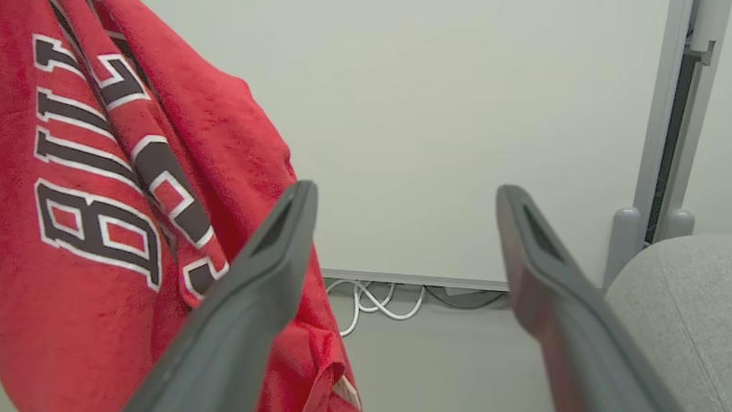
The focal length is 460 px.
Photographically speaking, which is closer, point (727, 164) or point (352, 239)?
point (727, 164)

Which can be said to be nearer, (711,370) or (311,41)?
(711,370)

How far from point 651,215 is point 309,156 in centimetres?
58.3

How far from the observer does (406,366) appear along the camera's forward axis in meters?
0.783

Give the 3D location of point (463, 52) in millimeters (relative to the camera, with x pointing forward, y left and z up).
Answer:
(656, -144, 228)

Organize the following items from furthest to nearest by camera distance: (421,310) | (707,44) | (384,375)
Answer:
(421,310) > (384,375) > (707,44)

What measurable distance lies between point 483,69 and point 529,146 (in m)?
0.144

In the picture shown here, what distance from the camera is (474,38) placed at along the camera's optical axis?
64.3 cm

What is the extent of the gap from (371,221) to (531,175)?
293mm

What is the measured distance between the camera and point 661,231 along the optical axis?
2.324 feet

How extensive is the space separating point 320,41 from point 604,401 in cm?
70.8

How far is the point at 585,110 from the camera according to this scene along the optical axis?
65.0cm

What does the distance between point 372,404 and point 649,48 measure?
0.666m

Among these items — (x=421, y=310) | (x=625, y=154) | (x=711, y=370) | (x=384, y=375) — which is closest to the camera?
(x=711, y=370)

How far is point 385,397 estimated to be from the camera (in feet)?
2.403

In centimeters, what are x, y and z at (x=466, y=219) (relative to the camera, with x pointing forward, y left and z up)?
(78.5, -17.3, -2.5)

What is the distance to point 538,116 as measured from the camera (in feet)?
2.208

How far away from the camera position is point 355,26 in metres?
0.677

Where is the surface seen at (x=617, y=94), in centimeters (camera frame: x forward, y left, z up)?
(62.9, -36.8, 16.3)

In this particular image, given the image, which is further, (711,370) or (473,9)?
(473,9)

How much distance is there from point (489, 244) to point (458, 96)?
271mm

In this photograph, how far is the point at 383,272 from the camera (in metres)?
0.880

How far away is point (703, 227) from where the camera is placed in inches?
27.12
